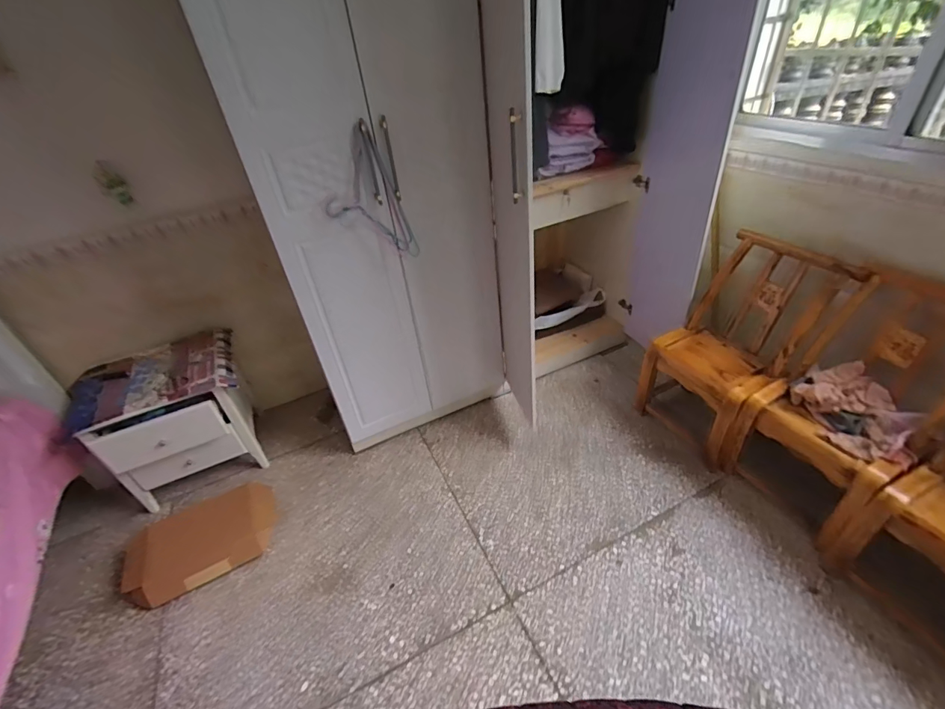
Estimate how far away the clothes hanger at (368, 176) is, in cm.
129.7
